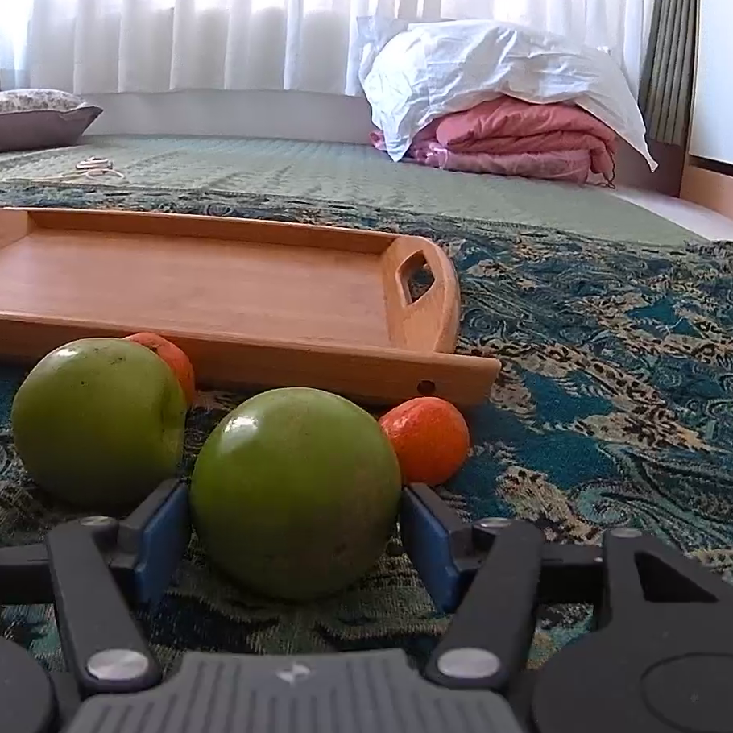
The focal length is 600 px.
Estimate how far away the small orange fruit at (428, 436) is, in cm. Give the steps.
True span ≈ 3.1 cm
Edge pixels: (413, 399), (446, 480)
Span in pixels = √((446 − 413)² + (480 − 399)²) = 87 px
Distance = focal length × true span / span in pixels = 600 × 3.1 / 87 = 21.4 cm
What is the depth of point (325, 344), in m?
0.256
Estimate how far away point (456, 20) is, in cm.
156.5
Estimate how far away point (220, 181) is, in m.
0.862
